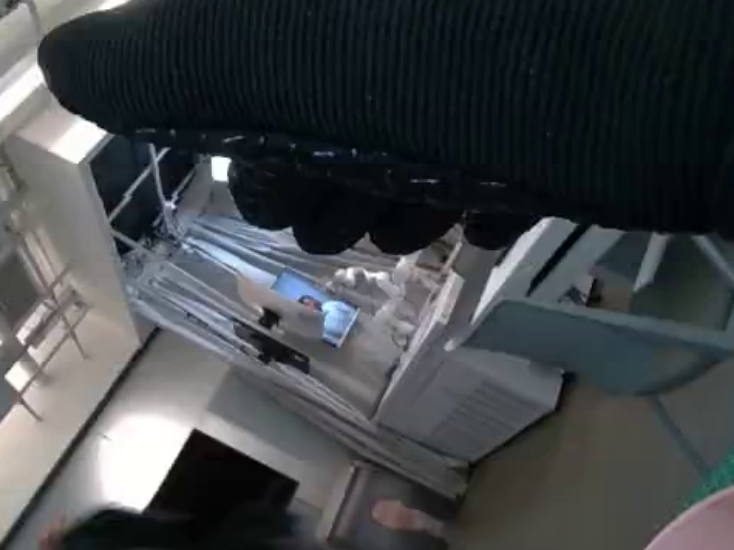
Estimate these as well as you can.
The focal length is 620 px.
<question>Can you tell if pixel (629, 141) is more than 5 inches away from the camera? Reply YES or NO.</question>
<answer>NO</answer>
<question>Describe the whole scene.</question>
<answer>The photo shows a tilted view of an indoor room, with a large dark ribbed object blocking much of the top. Beyond it are a lit screen, a white robot arm and pale metal framing, with a chair on the right. Bright light reflects off a surface at the lower left.</answer>
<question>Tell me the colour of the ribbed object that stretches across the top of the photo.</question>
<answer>The ribbed object across the top is black.</answer>
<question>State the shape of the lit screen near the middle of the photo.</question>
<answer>Rectangular.</answer>
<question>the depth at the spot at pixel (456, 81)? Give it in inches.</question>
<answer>2.7 inches</answer>
